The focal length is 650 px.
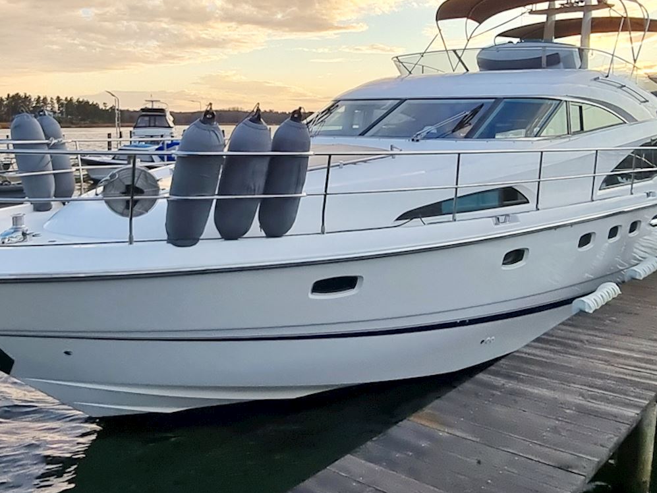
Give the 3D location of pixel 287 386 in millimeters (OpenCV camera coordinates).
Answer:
(-328, 1081, 5184)

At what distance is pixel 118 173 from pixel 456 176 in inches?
111

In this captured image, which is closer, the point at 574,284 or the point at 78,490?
the point at 78,490

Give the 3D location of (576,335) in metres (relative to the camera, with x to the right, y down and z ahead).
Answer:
(2.10, 0.74, 5.92)

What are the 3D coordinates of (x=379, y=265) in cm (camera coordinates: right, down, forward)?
(37, 13, 496)

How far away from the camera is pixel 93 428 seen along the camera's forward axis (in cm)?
546

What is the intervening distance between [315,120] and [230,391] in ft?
12.9

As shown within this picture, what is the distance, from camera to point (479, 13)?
31.3ft

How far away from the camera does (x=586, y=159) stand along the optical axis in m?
7.12

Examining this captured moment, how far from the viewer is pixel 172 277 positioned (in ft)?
14.1

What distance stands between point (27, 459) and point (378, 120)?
469 cm

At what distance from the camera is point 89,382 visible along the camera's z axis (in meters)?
4.65

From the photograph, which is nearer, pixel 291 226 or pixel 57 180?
pixel 291 226

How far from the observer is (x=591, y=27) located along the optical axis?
34.2 feet

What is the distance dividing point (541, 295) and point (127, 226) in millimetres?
3914

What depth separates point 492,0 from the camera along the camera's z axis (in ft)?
30.0

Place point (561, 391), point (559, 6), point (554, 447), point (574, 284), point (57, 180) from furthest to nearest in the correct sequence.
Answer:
point (559, 6) > point (574, 284) > point (57, 180) > point (561, 391) > point (554, 447)

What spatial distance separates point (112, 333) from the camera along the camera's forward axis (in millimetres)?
4434

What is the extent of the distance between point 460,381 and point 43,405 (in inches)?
152

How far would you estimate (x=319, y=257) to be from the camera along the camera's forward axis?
15.2 feet

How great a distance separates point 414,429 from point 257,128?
2208 millimetres

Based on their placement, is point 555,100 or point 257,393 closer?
point 257,393

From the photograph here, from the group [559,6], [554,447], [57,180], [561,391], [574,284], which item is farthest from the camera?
[559,6]
